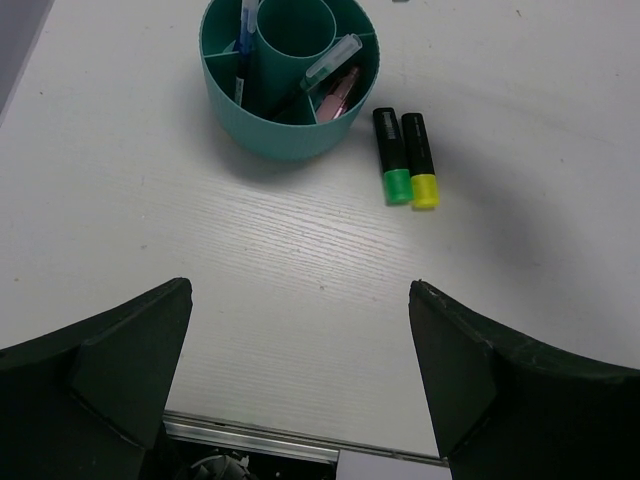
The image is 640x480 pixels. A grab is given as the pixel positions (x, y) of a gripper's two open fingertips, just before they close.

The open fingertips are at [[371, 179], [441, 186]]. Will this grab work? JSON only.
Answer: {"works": true}

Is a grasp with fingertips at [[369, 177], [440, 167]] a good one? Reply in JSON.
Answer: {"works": true}

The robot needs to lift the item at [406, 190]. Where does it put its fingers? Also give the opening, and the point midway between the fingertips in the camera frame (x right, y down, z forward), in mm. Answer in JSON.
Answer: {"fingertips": [[370, 161], [435, 157]], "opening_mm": 75, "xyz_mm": [97, -90, 417]}

